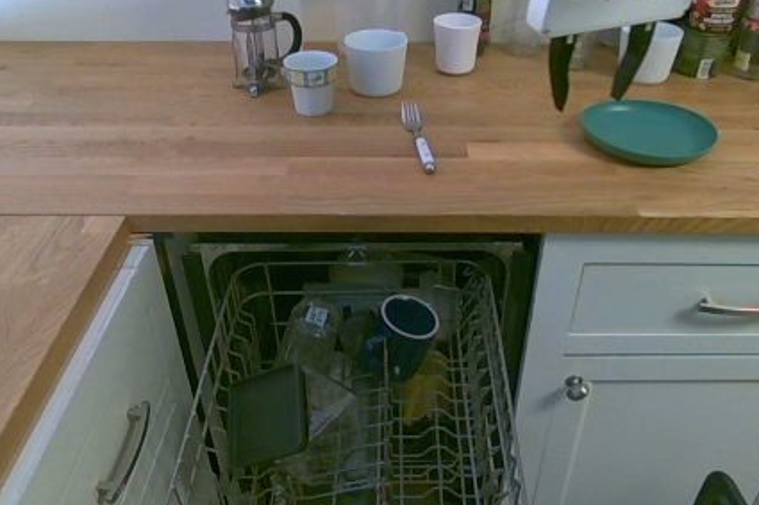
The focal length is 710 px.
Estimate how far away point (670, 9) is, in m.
0.798
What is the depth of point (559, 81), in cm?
82.0
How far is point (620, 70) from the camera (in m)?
0.858
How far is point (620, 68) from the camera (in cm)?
85.7
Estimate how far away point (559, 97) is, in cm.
83.4
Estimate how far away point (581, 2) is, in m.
0.747
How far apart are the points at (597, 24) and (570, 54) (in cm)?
4.1
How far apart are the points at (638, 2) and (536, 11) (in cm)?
12.1
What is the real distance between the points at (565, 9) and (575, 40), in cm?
4.8
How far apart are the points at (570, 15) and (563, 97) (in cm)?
10.2
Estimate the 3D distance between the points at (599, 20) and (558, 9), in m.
0.059
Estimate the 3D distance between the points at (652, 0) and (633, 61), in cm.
7.3
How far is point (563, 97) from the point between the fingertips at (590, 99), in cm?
5.2
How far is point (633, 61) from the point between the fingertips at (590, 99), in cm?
6.2
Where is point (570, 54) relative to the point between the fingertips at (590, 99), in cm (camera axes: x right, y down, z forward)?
-4.2, -3.2, -6.8
